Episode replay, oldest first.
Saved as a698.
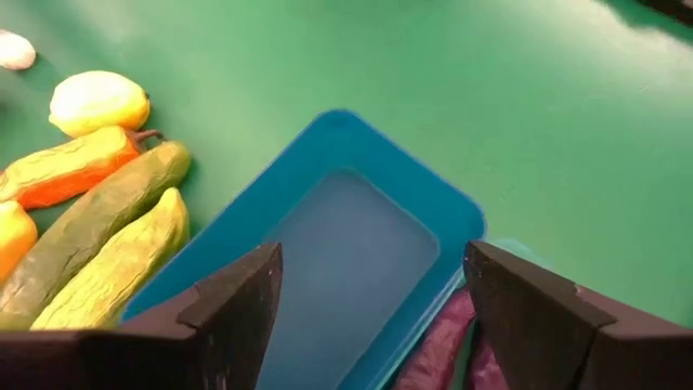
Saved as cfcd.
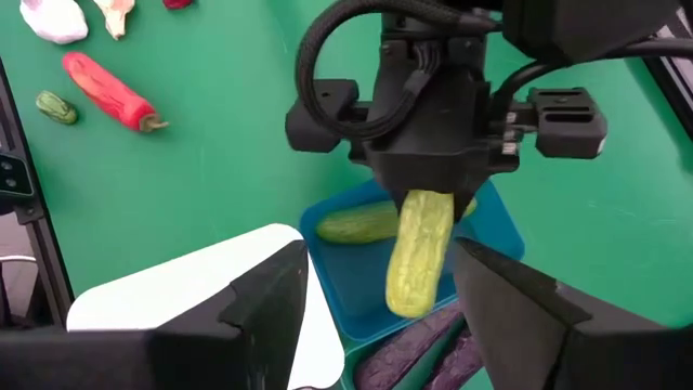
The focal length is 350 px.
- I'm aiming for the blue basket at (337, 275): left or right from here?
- I'm going with left.
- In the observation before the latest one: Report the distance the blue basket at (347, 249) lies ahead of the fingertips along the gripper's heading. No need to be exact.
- Looks like 14 cm.
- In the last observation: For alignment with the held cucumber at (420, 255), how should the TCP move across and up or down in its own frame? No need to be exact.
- The move is 3 cm right and 5 cm down.
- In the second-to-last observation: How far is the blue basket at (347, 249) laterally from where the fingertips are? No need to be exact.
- Looks like 1 cm left.
